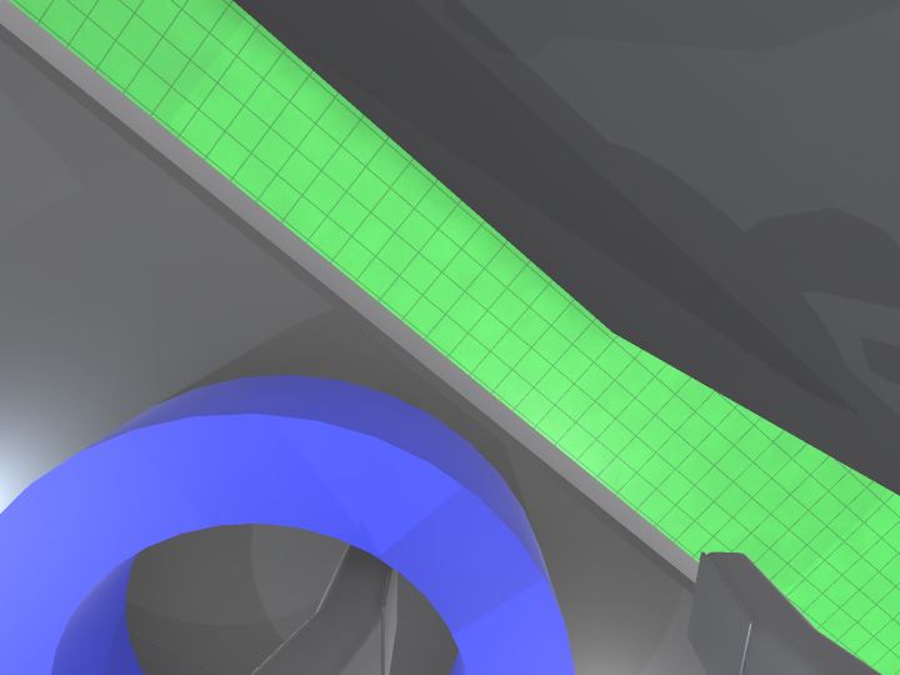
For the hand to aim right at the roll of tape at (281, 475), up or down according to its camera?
Nudge it up.
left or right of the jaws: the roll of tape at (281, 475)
Left, I think.
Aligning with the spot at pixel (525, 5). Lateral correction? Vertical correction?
Correction is 0.002 metres left and 0.119 metres up.
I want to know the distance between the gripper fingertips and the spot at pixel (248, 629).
0.069 metres, roughly.
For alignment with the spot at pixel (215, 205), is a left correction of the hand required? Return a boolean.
true
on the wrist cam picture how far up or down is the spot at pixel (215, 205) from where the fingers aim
Just 0.074 metres up.
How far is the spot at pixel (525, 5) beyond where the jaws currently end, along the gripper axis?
0.051 metres ahead.
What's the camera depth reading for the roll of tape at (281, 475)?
Estimated at 0.089 metres.
